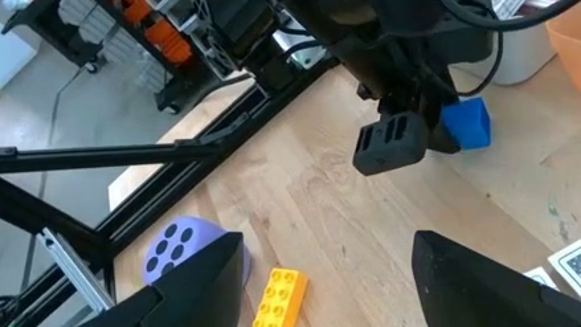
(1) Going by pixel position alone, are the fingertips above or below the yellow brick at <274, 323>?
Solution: Above
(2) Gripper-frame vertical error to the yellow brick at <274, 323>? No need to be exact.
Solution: Down by 20 cm
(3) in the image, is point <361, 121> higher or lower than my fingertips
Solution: Higher
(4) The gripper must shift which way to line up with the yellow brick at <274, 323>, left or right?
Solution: Left
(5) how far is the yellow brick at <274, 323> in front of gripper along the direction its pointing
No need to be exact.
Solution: 21 cm
